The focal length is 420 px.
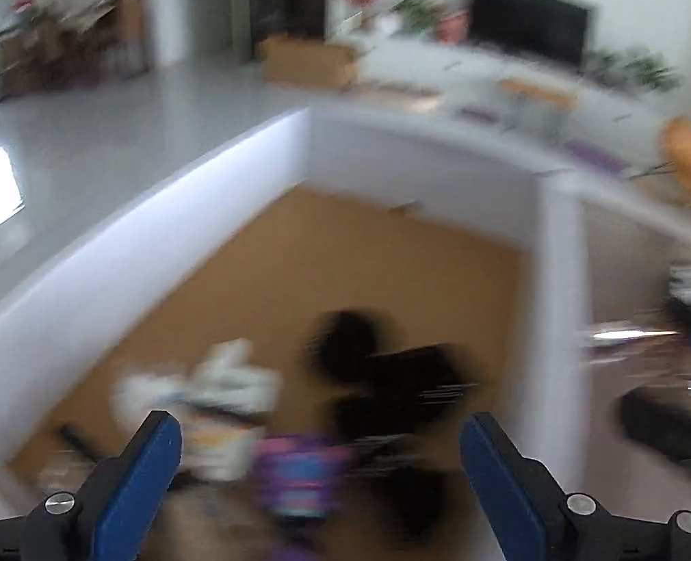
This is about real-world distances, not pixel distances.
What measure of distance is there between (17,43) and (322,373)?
5195mm

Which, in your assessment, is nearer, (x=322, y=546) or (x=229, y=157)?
(x=322, y=546)

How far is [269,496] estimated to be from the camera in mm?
220

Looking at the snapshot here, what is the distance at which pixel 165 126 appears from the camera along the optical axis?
2.335 metres

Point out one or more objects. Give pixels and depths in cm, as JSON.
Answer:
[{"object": "white-walled box", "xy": [100, 295], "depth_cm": 28.7}, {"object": "glove", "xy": [383, 371], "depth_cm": 28.3}]

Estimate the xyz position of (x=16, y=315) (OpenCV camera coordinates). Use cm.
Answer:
(-21.7, 2.0, 21.7)

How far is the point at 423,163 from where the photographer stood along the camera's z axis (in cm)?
44.3

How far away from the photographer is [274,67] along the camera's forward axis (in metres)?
2.698

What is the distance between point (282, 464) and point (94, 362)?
18.2 centimetres

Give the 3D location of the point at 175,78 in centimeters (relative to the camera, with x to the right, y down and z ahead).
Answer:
(-144.7, -179.7, 317.8)

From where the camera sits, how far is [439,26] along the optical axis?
8.217 feet

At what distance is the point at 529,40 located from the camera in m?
2.327

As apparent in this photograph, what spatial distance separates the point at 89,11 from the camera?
2.959 m

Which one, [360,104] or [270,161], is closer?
[270,161]

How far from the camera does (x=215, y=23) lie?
3648mm

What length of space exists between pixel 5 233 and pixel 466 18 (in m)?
3.052

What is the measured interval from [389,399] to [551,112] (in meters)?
2.776

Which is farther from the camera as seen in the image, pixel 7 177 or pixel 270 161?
pixel 7 177
